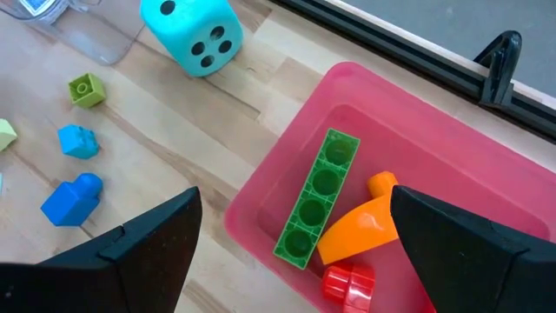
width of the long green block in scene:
3.2 centimeters
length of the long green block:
12.7 centimeters
